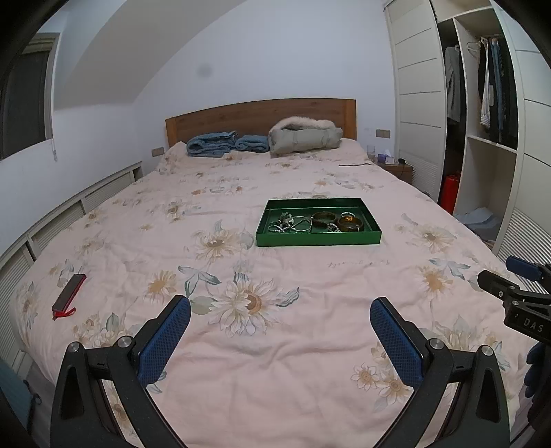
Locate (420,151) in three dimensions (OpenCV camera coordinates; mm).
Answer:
(1205, -712, 1429)

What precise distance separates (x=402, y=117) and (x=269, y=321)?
2.172 meters

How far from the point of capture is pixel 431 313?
27.7 cm

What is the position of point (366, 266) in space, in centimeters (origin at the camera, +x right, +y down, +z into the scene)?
(17.4, 6.4, 40.3)

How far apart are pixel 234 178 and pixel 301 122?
79.4cm

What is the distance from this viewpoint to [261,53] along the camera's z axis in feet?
4.641

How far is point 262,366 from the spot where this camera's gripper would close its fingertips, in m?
0.185

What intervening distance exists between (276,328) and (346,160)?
4.205ft

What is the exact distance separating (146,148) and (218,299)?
2287 mm

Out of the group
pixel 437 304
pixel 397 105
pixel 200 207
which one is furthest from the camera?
pixel 397 105

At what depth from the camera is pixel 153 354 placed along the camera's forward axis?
0.209 ft

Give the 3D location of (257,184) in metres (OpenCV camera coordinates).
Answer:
(-0.102, -0.222, 0.918)

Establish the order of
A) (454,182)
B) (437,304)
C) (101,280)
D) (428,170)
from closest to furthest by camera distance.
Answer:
1. (437,304)
2. (101,280)
3. (454,182)
4. (428,170)

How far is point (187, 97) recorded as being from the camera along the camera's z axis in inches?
63.18

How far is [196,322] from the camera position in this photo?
0.999 ft

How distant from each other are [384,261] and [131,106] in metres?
2.592

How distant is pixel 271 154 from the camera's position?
147.5 centimetres

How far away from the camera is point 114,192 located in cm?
153.3

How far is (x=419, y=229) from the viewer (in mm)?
499

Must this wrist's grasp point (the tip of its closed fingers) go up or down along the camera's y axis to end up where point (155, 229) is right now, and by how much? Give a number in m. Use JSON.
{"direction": "up", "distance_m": 0.052}

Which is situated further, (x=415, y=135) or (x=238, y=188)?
(x=415, y=135)

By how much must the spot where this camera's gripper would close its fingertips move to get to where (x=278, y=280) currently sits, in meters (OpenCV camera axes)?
(-0.004, 0.050, 0.262)

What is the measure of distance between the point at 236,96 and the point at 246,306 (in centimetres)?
193.3

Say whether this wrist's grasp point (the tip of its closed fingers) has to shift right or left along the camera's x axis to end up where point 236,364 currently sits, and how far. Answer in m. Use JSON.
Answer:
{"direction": "left", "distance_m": 0.061}

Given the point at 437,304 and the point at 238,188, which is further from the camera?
the point at 238,188

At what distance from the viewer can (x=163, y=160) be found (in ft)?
4.943
